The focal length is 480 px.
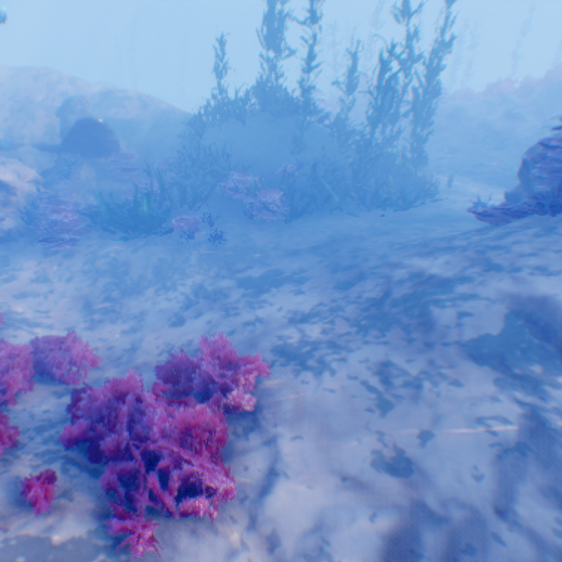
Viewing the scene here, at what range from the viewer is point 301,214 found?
13.4 m

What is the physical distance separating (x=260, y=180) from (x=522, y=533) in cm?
1111

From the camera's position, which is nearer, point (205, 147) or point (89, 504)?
point (89, 504)

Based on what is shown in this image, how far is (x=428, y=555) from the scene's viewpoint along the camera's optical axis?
14.4 ft

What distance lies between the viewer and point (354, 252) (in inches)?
430

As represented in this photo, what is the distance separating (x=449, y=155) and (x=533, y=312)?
50.5 ft

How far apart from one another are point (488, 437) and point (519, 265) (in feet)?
10.7

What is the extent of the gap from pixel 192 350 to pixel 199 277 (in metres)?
3.26

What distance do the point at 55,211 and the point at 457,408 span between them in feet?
35.7

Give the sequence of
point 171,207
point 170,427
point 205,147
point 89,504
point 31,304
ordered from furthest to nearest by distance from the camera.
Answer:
point 205,147, point 171,207, point 31,304, point 170,427, point 89,504

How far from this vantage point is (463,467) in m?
4.97

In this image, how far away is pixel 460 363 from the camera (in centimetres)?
615

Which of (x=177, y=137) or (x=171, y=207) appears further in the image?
(x=177, y=137)

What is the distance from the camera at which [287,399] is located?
6.32 metres

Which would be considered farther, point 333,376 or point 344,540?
point 333,376

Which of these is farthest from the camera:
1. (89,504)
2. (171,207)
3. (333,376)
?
(171,207)

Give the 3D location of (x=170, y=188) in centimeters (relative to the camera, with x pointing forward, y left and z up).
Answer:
(1431, 352, 292)

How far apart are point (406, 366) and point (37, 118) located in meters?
14.9

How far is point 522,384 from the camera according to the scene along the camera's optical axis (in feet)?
18.8

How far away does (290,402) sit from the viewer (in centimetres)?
626

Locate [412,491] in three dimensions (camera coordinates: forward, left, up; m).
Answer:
(4.86, -1.17, -1.94)

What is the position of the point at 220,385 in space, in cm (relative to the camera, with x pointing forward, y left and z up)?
(623, 83, -134)

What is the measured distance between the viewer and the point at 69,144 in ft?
48.3
